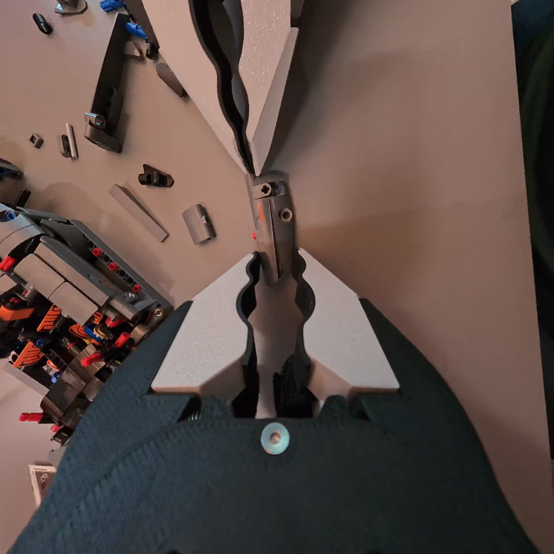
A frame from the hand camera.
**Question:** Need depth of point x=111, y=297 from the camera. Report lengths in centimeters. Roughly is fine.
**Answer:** 14 cm.

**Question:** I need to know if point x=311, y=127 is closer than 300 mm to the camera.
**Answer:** Yep.

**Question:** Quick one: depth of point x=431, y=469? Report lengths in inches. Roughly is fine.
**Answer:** 2 in.

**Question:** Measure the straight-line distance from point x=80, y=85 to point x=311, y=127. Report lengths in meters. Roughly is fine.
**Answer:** 0.17 m.

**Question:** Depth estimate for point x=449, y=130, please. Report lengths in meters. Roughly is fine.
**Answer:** 0.13 m.

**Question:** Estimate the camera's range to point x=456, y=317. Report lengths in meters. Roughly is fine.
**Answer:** 0.14 m.

